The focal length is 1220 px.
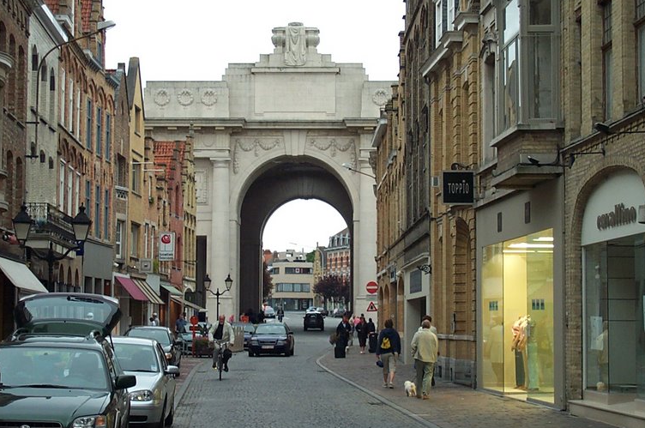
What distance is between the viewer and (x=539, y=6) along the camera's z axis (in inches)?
860

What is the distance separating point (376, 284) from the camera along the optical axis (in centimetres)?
6047

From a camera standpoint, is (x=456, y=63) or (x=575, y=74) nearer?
(x=575, y=74)

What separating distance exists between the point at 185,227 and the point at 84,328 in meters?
51.7

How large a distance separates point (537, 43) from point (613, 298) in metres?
4.93

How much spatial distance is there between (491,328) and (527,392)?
9.99 feet

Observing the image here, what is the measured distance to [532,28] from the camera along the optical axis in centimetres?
2173

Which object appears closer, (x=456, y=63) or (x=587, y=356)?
(x=587, y=356)

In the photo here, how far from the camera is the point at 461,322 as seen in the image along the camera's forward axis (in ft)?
103

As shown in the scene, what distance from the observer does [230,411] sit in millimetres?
22222

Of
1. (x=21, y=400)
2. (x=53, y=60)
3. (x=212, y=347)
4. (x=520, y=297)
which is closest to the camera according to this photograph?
(x=21, y=400)

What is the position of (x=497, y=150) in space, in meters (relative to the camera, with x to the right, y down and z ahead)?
(3.42, -1.24, 24.11)

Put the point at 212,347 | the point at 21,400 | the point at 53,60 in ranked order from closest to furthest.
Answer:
the point at 21,400 < the point at 53,60 < the point at 212,347

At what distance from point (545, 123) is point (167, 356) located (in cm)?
1409

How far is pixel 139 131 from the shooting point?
60215 millimetres

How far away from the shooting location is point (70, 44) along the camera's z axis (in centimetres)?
4163

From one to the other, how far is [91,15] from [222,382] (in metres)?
20.9

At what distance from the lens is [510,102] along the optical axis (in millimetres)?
22531

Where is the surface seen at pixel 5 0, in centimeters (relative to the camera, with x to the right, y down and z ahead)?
(-815, -549, 3130)

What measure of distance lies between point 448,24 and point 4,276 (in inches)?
549

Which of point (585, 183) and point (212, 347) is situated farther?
point (212, 347)

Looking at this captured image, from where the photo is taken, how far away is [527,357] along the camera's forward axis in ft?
80.6

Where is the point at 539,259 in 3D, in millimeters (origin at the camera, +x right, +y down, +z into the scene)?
(4156, 870, 23554)
